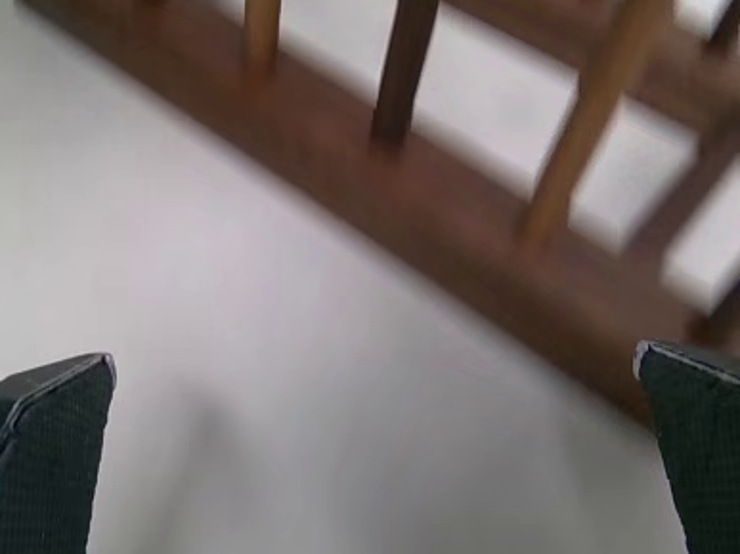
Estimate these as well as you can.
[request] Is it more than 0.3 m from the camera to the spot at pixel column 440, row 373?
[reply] no
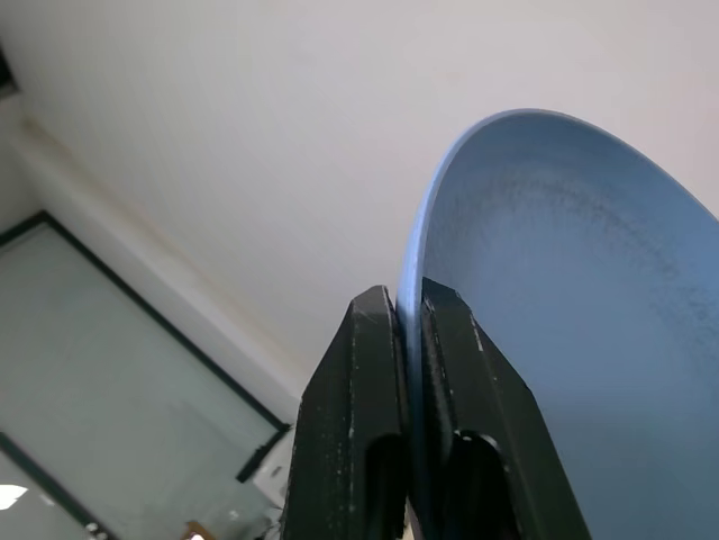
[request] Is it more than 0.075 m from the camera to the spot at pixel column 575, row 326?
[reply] yes
